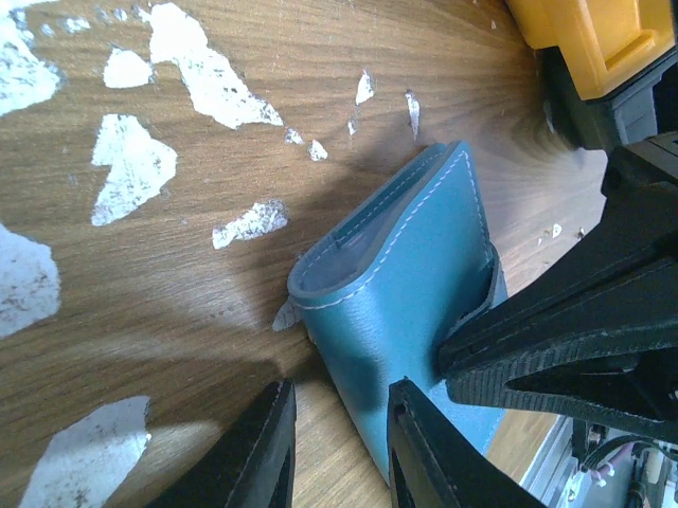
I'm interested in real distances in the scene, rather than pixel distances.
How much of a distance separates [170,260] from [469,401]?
9.1cm

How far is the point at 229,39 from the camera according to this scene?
0.262 ft

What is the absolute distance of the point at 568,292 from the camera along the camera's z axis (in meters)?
0.109

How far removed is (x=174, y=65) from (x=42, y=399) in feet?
0.192

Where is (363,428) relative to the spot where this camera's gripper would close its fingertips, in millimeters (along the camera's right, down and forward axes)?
(6, 10, 12)

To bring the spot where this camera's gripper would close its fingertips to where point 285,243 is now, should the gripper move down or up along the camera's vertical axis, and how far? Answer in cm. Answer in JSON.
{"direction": "up", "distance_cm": 3.7}

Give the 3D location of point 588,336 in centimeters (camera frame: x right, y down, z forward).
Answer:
(6.1, 1.9, 10.0)

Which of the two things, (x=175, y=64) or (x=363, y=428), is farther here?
(x=363, y=428)

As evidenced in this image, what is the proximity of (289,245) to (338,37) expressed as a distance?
0.173 ft

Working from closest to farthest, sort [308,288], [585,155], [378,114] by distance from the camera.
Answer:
[308,288]
[378,114]
[585,155]

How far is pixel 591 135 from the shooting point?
9.78 inches

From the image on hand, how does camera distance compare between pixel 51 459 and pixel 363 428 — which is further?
pixel 363 428

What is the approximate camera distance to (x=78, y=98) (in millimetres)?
62

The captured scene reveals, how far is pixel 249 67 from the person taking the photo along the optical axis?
0.084 meters

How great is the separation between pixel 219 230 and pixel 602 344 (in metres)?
0.094

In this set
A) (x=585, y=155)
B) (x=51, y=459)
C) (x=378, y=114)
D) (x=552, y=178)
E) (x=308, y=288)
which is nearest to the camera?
(x=51, y=459)

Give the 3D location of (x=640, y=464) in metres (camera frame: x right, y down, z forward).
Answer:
(0.496, 0.337, 0.673)

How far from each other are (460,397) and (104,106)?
0.358ft

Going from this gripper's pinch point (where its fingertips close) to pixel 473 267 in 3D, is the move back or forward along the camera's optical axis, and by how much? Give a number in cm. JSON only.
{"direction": "forward", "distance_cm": 3.3}

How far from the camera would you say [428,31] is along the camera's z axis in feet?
0.429

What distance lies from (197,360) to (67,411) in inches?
0.89

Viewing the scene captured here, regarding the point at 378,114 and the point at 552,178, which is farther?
the point at 552,178

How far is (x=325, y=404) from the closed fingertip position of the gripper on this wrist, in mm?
16

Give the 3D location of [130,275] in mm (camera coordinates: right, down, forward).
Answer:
(-35, 3, 70)

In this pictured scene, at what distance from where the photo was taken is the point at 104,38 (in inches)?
2.53

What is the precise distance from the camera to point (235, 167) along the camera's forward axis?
0.084 m

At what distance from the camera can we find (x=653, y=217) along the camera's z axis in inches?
4.24
